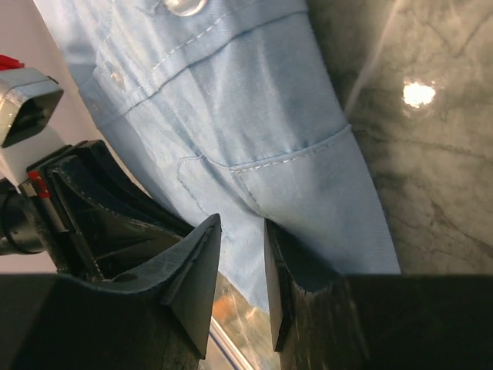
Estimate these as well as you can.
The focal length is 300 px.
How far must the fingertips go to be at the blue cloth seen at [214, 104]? 6.1 cm, roughly.
